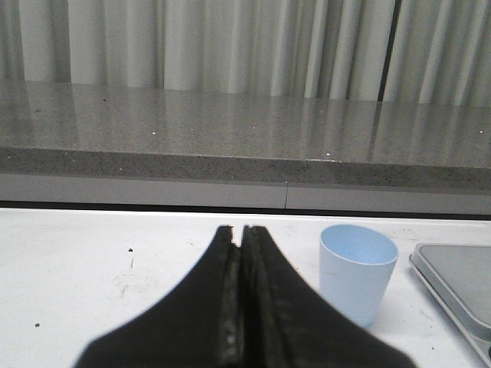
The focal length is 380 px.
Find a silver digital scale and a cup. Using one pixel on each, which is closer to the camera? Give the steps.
Silver digital scale: pixel (454, 272), depth ≈ 41.5 cm
Cup: pixel (351, 285), depth ≈ 35.3 cm
Compare the depths: 35.3 < 41.5
Closer to the camera: cup
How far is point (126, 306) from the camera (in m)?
0.386
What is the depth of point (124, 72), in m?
1.139
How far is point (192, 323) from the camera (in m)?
0.065
